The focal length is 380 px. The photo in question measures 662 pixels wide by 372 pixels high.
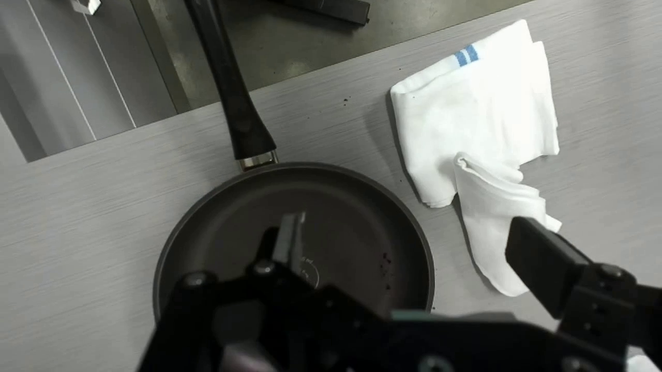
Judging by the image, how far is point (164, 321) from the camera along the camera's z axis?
9.0 centimetres

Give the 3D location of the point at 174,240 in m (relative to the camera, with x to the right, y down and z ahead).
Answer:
(-0.158, 0.054, 0.383)

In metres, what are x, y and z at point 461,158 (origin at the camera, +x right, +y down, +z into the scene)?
(0.150, -0.033, 0.437)

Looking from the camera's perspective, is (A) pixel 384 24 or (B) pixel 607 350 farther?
(A) pixel 384 24

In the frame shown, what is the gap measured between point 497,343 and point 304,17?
135.3cm

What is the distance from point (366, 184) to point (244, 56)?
104.0 cm

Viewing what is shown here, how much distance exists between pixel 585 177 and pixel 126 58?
0.970 m

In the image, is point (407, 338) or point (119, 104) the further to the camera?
point (119, 104)

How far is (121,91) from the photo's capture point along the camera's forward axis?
2.665 feet

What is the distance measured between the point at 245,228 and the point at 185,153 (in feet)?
0.366

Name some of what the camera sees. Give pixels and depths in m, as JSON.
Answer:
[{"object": "pan", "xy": [341, 232], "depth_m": 0.475}, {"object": "white towel", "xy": [481, 134], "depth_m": 0.456}]

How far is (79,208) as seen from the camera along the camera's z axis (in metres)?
0.440

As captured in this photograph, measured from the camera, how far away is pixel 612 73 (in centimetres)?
47.4

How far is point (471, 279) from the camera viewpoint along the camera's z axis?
0.522 meters

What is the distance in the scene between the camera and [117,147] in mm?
429

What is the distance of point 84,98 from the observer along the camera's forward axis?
63.0 centimetres

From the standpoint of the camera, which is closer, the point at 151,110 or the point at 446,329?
the point at 446,329

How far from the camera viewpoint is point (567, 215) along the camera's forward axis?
516 mm
